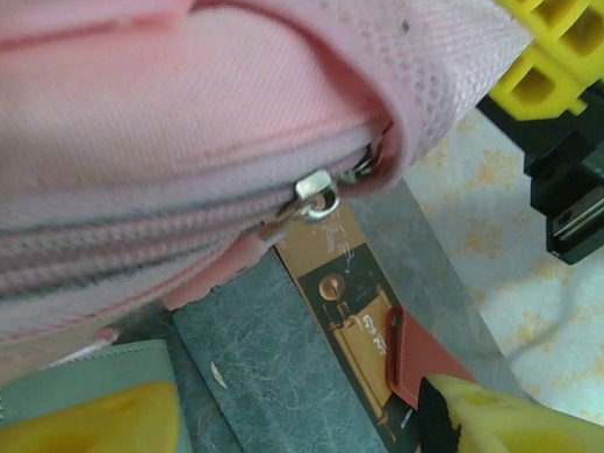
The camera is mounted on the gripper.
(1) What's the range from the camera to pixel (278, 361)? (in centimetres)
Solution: 22.4
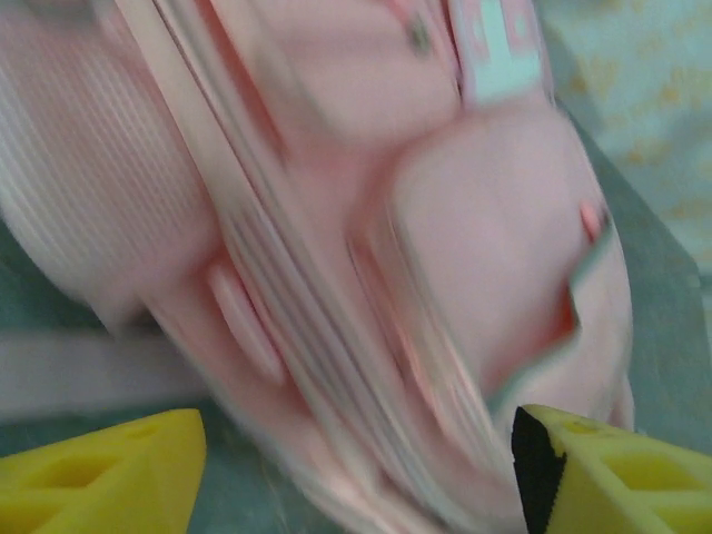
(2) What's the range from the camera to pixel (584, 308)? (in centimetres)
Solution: 23.0
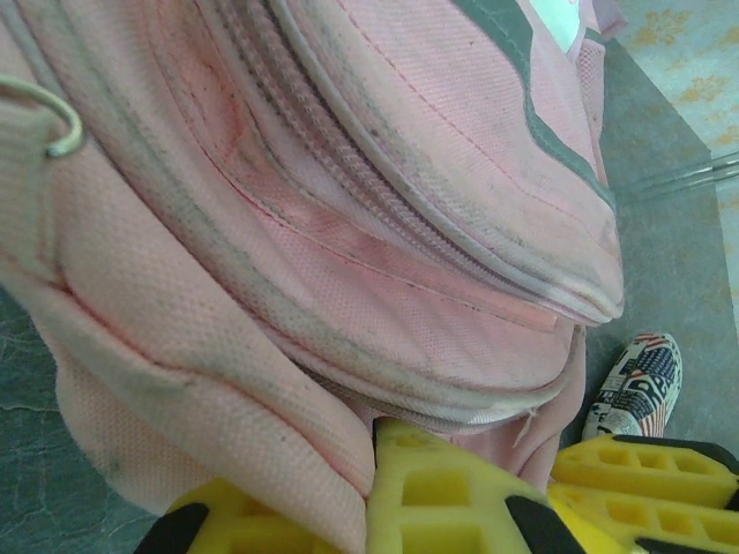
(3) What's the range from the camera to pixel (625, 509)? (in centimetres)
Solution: 13.9
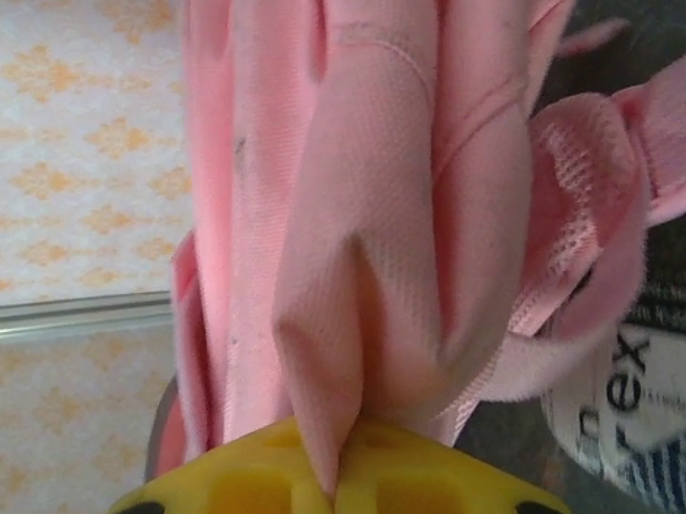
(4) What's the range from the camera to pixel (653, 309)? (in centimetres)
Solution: 15.0
